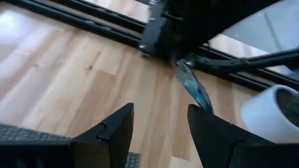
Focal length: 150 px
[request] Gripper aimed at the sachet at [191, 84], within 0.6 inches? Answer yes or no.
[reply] No
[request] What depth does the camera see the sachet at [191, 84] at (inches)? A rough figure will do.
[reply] 4
